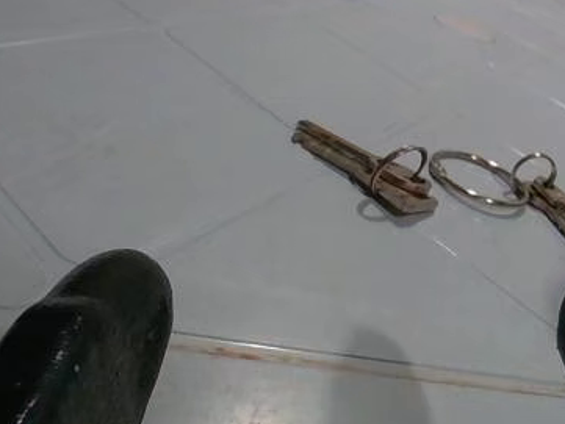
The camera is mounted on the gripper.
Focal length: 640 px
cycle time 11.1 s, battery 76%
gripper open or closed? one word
Open
What's the depth of point (94, 180) in this frame, in mm? Reply in plain English.
I'd estimate 179mm.
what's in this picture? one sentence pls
Worn keys and metal rings lie on a light tiled floor, with dark gripper fingertips at the edges of the frame.
Report the depth value at the keys at pixel (360, 166). [mm] Reply in plain English.
224mm, roughly.
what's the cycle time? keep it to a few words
11.1 s
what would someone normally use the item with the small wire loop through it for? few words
Opening a lock
